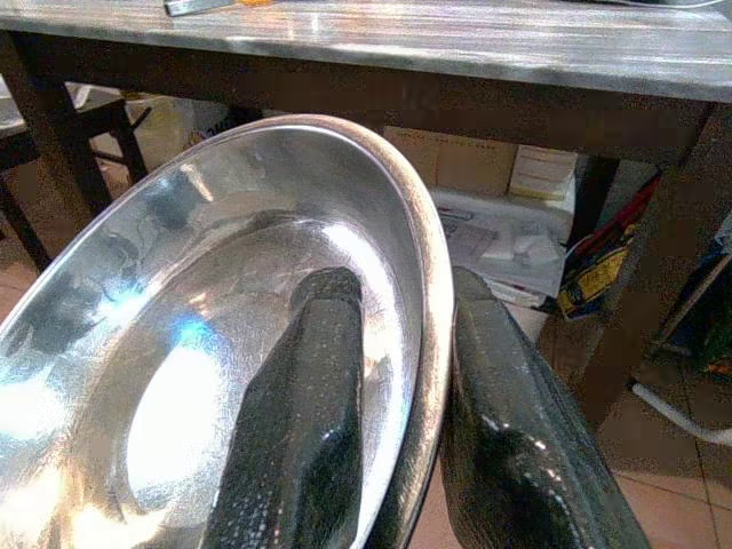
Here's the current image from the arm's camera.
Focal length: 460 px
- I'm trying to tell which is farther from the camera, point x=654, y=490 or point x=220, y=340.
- Point x=654, y=490.
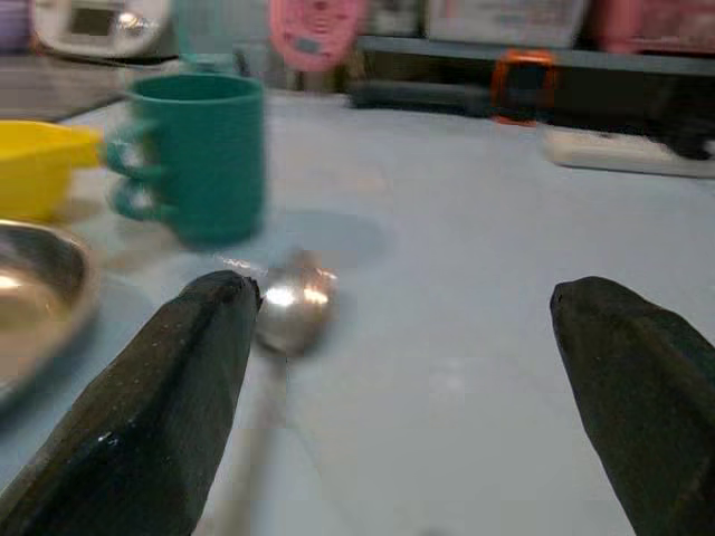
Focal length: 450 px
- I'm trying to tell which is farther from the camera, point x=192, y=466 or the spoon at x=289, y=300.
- The spoon at x=289, y=300.
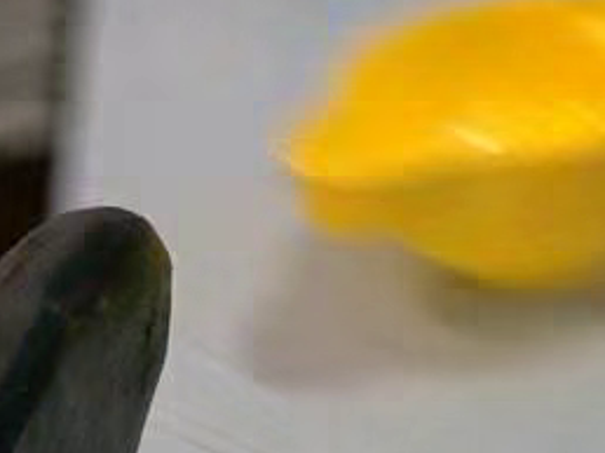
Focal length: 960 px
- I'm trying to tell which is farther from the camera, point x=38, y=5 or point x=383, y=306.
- Point x=38, y=5.
